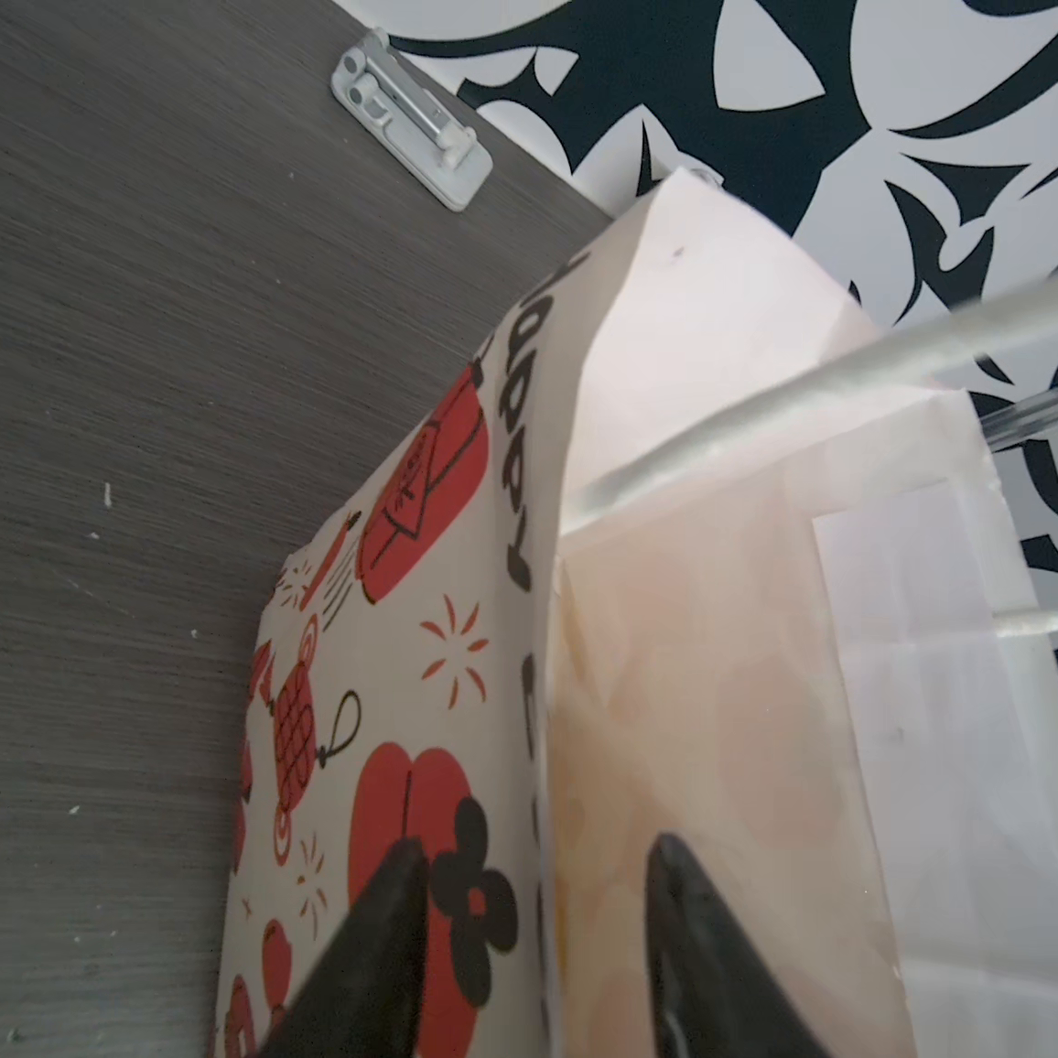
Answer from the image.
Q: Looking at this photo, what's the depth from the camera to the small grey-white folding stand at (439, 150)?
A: About 42.6 cm.
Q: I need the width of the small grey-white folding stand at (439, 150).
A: About 4.7 cm.
